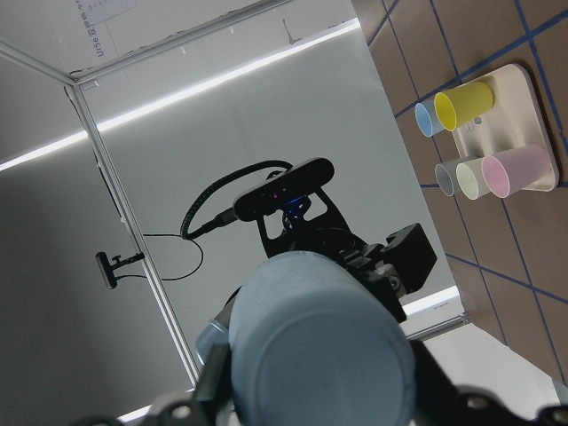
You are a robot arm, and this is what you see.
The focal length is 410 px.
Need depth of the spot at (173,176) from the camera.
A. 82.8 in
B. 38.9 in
A
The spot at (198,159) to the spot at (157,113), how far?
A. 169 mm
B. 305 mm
B
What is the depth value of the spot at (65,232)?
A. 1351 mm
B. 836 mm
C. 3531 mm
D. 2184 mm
D
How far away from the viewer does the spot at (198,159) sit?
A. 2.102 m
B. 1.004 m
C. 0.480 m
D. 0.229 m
A
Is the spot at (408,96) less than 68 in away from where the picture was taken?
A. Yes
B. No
A
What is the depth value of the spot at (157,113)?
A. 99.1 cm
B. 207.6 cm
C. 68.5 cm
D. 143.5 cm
B
